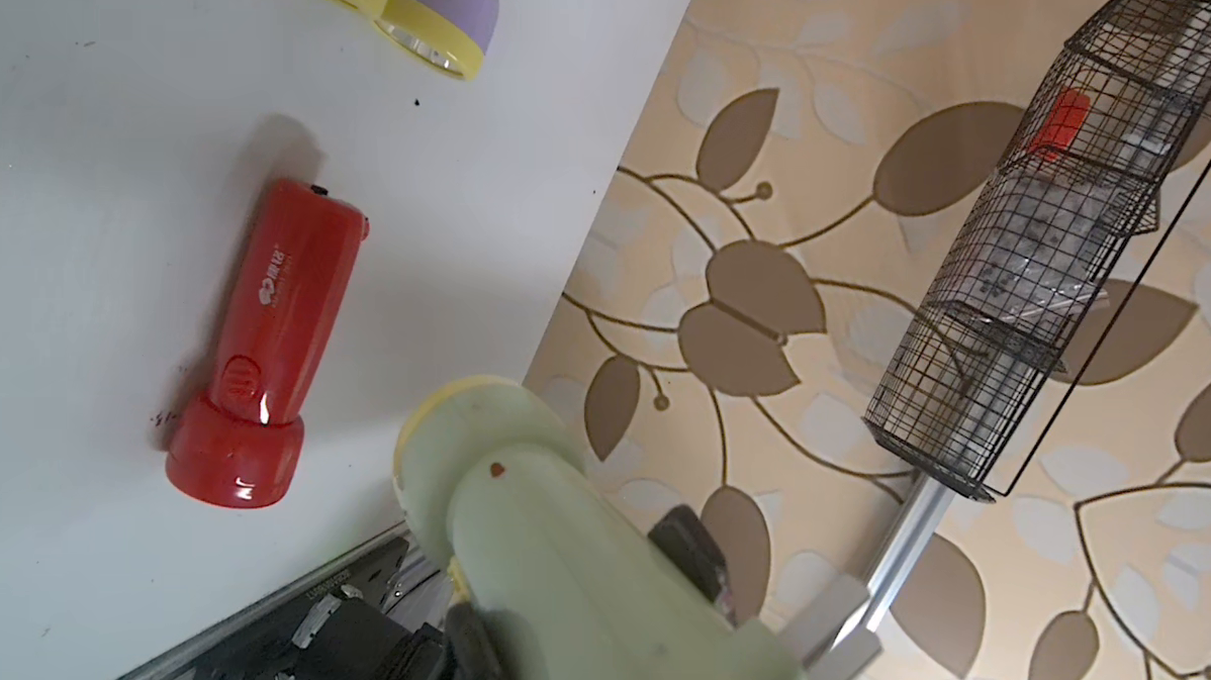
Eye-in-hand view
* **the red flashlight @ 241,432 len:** 12 centimetres
